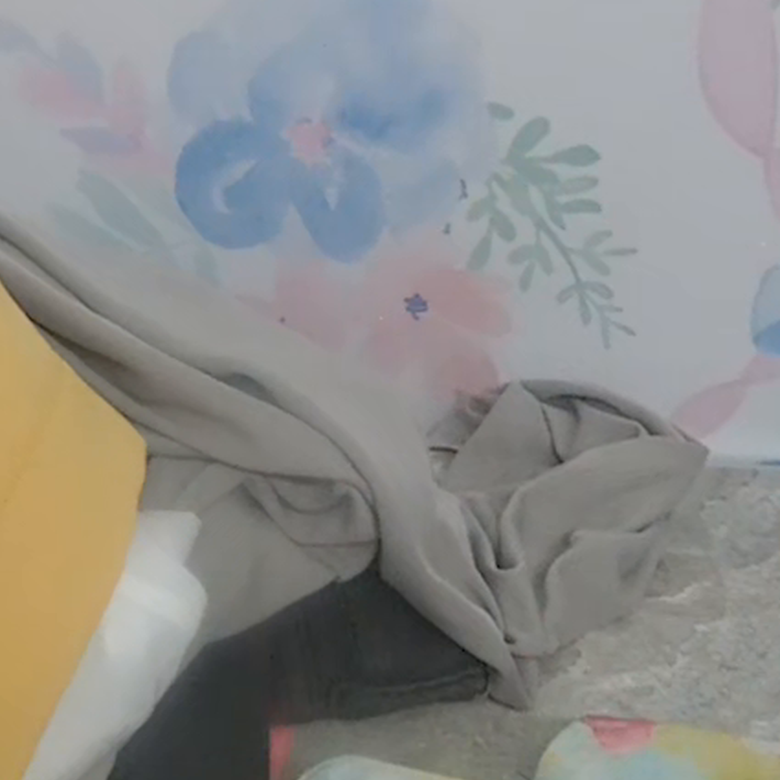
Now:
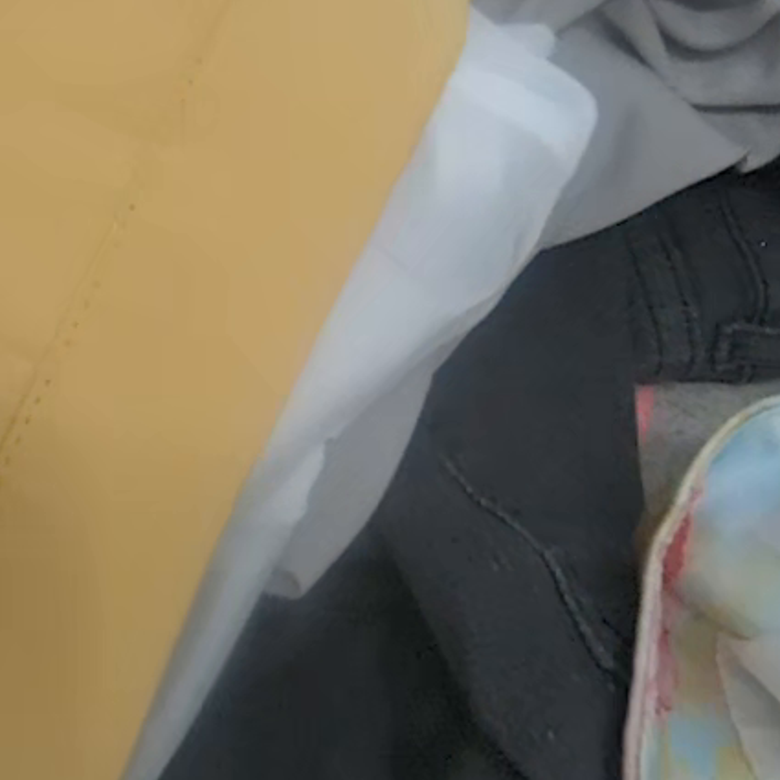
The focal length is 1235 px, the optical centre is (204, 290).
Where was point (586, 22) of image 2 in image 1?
[230, 495]
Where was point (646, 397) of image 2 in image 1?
[282, 737]
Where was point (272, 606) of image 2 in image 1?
out of view
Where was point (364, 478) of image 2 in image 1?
out of view
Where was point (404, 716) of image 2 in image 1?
out of view
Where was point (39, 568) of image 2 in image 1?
out of view
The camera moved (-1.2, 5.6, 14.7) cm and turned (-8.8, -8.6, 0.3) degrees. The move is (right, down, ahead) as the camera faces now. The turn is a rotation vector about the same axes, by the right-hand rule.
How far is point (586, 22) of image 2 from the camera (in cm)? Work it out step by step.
In image 1: (230, 495)
Lens distortion: small, but non-square pixels can throw off triangulation
Estimated depth ≈ 27.2 cm
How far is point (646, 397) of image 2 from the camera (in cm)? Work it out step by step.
In image 1: (282, 737)
Lens distortion: small, but non-square pixels can throw off triangulation
Estimated depth ≈ 30.7 cm
